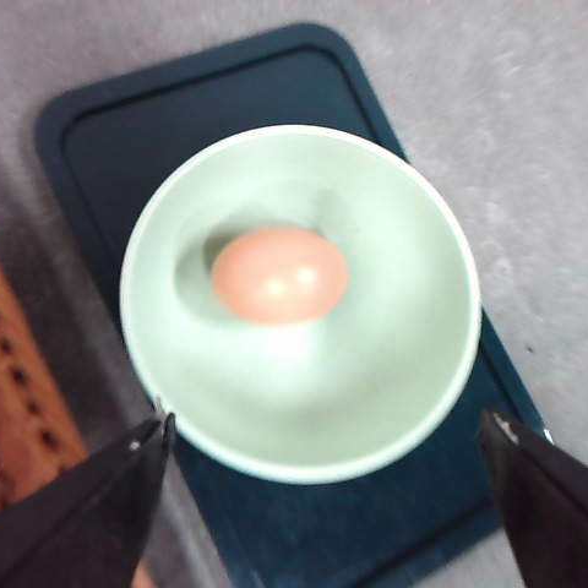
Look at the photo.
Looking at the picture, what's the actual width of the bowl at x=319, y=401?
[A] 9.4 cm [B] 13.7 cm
[B]
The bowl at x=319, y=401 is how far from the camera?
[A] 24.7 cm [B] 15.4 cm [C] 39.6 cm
[A]
